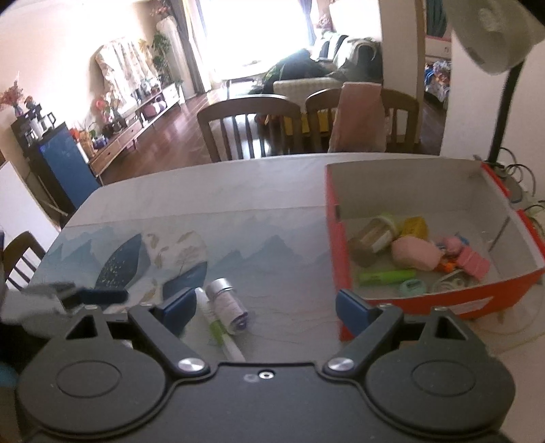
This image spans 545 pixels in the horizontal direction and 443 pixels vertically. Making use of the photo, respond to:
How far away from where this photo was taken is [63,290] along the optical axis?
0.17 meters

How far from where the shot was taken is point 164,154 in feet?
8.71

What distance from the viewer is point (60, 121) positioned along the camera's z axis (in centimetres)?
178.3

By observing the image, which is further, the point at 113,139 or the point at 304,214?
the point at 113,139

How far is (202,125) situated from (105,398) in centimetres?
107.9

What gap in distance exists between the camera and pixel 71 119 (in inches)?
77.18

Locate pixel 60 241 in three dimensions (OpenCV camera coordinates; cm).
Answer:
(-57.0, 2.3, 53.1)

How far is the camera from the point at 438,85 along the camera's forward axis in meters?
2.11

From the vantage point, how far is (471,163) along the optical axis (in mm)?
300

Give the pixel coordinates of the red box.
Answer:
(344, 258)

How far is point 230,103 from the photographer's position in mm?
903

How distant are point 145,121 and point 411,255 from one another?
3.59 meters

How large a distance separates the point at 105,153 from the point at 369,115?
2.57m

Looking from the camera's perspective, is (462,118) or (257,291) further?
(462,118)

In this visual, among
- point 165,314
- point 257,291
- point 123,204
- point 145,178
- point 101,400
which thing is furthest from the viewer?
point 145,178

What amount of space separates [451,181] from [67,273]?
77.5 centimetres

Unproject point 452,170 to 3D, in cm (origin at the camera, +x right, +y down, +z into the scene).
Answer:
(29.5, -9.8, 31.7)

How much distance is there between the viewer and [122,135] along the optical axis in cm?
248.8
